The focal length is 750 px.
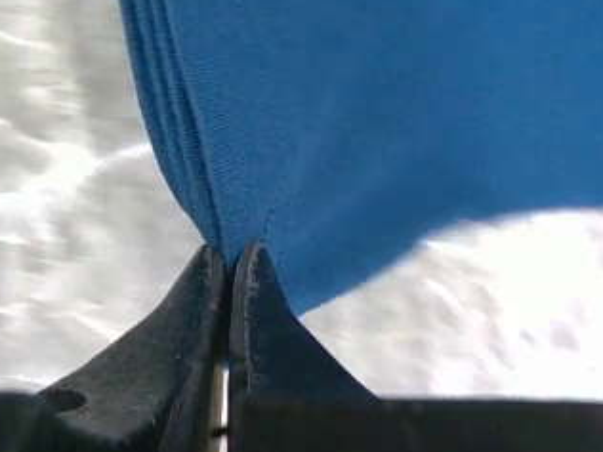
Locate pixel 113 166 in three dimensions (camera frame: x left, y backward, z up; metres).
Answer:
(0.057, -0.223, 0.018)

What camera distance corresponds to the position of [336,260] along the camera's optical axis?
0.24 metres

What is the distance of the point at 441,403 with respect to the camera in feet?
0.11

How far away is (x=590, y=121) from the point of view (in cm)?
24.1

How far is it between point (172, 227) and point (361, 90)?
0.235 ft

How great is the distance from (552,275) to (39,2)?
18.7cm

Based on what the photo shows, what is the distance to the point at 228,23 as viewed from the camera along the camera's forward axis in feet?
0.70

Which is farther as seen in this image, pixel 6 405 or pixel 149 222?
pixel 149 222

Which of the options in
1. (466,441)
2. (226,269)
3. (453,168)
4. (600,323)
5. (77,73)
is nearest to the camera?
(466,441)

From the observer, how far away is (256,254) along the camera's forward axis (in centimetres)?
14.0

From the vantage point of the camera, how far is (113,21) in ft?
0.69

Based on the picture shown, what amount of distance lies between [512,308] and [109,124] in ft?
0.48

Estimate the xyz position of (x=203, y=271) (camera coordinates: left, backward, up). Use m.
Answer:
(0.017, -0.127, -0.008)

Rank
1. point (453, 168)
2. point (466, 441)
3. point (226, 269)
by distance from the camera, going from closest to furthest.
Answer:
point (466, 441) < point (226, 269) < point (453, 168)

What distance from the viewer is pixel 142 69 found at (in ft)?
0.70

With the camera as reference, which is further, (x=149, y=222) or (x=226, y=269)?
(x=149, y=222)

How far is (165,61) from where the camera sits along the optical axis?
0.21 meters

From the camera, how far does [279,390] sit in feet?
0.26

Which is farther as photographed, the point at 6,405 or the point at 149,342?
the point at 149,342

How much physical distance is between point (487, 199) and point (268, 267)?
0.13m

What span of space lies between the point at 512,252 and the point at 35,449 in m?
0.23

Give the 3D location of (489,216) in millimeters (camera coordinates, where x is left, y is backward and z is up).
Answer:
(-60, -246, 3)

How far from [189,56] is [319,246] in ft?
0.23
